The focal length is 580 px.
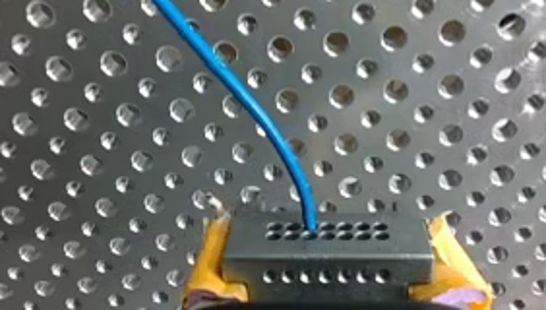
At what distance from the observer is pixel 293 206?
9.49 inches

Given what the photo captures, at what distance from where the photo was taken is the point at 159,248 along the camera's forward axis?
256mm

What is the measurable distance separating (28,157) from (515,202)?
0.20m

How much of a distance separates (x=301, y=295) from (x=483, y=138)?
0.12 metres

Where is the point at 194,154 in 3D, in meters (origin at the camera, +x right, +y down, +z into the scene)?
(-0.031, 0.000, 0.234)

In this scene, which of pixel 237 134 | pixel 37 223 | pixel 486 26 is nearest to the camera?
pixel 486 26

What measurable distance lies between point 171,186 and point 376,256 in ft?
0.45

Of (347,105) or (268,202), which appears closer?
(347,105)

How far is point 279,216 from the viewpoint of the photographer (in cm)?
13.7

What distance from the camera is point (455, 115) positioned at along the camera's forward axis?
0.705ft

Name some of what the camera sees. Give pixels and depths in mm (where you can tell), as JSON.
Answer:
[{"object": "blue cable", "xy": [165, 6]}, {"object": "perforated table", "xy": [535, 103], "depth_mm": 212}, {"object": "grey multi-hole connector", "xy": [332, 243], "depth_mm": 125}]

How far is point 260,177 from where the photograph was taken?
23.5 cm

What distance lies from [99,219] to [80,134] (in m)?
0.04

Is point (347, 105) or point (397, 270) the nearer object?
point (397, 270)

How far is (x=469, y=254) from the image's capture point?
0.808 feet

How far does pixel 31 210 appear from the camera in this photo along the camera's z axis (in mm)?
251

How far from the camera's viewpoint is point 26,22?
21.0 cm

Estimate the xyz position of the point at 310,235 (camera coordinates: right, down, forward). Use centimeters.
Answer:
(0.8, 1.8, 12.9)
